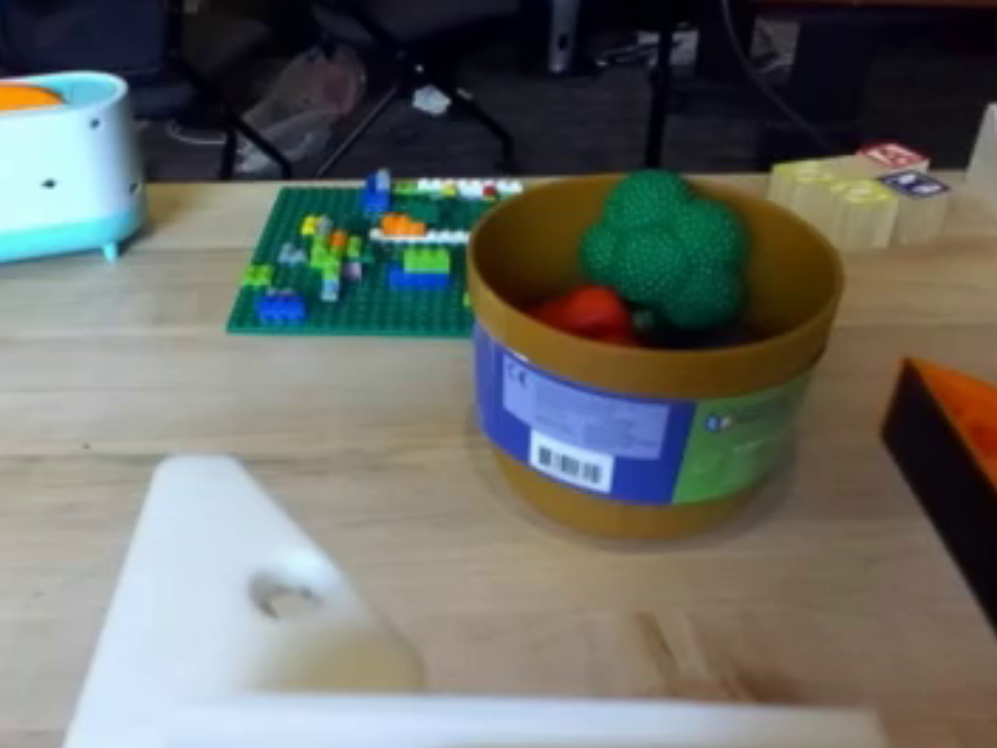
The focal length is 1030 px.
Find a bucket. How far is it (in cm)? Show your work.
Pixel: (639, 436)
Edges: (475, 357), (817, 357)
Apparent size = 817 - 475 = 342 px
Actual size ≈ 12.4 cm
Depth = focal length * actual size / apparent size = 1030 * 12.4 / 342 = 37.3 cm
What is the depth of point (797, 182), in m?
0.611
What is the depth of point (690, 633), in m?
0.373
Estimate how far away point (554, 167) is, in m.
2.621
